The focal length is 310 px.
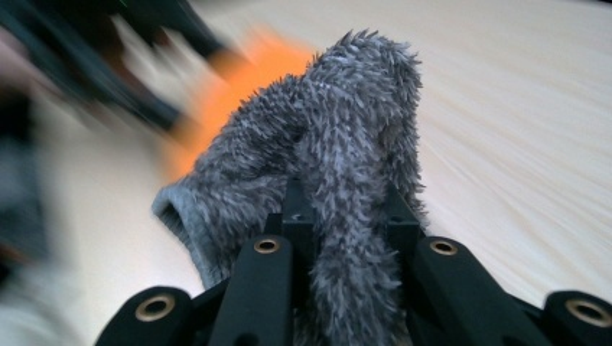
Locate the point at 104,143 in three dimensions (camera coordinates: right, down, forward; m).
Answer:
(-0.183, -0.027, 0.285)

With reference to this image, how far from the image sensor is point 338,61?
9.2cm

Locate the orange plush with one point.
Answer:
(253, 71)

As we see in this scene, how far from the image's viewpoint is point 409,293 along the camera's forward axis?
0.235ft

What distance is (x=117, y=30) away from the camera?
20.4 cm

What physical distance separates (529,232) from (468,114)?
4.53 inches

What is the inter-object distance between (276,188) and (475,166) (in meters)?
0.185

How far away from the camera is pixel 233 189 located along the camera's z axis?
9.5 centimetres

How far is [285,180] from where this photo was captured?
0.099 meters

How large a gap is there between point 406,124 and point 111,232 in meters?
0.212

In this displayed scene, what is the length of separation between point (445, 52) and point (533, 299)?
0.861 feet

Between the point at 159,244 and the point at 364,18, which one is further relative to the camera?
the point at 364,18

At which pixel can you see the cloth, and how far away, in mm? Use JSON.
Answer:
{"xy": [339, 144], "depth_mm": 84}

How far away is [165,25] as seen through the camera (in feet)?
0.644

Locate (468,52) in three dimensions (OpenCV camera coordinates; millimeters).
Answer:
(173, -128, 330)

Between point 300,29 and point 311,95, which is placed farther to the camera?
point 300,29

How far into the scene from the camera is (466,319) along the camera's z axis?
1.96 inches

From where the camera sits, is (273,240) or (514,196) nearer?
(273,240)

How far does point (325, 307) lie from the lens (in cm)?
6.9
